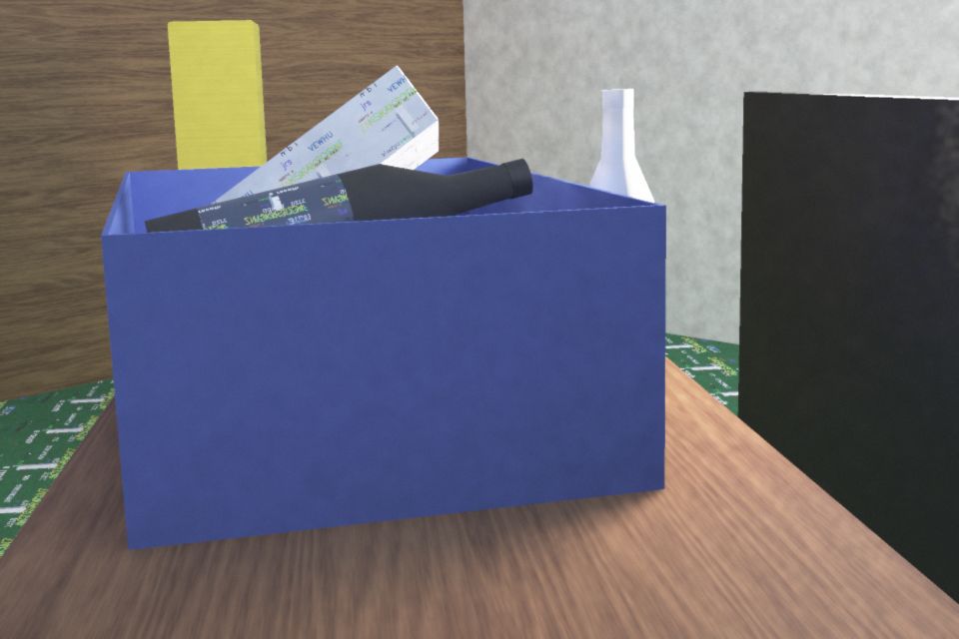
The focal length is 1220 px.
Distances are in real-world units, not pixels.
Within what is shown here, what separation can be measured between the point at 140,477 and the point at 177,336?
4.01 inches

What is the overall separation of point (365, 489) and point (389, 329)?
0.119 meters

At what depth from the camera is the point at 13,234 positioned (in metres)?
3.714

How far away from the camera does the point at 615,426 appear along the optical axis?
0.924 metres

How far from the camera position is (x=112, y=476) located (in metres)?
1.011

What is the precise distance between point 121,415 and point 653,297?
1.283 feet

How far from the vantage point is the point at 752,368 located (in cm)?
161.1

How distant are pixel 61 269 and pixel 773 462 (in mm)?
3245

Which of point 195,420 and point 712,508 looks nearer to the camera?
point 195,420

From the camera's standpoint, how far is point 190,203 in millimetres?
1396

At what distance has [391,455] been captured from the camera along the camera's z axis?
2.901 ft

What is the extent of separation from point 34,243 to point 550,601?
11.003ft

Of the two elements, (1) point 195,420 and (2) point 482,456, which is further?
(2) point 482,456

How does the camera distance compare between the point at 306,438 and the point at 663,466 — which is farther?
the point at 663,466

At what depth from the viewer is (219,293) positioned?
32.75 inches

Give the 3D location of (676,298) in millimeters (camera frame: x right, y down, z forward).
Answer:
(715, -78, 4428)

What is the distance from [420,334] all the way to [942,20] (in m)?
3.192

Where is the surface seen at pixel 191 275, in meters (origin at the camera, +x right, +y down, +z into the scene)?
(-0.195, -0.030, 0.825)

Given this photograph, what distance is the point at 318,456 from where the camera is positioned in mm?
871

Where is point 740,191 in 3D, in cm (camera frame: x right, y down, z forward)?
(89.1, -43.8, 416.9)

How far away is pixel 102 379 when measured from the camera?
13.079 ft
